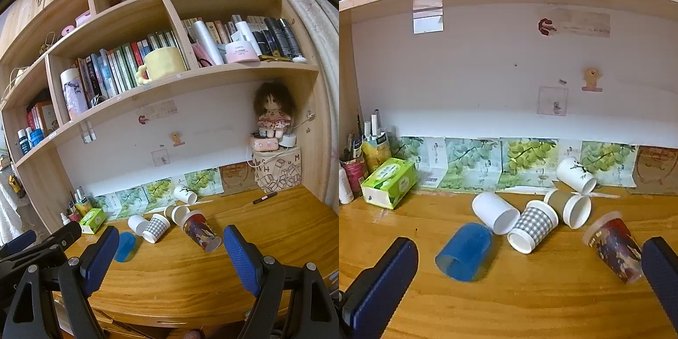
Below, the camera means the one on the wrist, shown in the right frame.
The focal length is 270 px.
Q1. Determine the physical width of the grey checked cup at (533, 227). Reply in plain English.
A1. A grasp on the grey checked cup at (533, 227) requires a jaw opening of about 6.1 centimetres.

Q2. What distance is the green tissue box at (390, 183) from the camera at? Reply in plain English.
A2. Seen from the camera, the green tissue box at (390, 183) lies at a depth of 55.4 centimetres.

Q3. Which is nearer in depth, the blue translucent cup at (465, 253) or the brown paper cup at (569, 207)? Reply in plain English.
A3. In the comparison between the blue translucent cup at (465, 253) and the brown paper cup at (569, 207), the closer to the camera is the blue translucent cup.

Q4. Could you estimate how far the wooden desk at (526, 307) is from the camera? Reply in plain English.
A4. The z-distance from the camera to the wooden desk at (526, 307) is 37.0 centimetres.

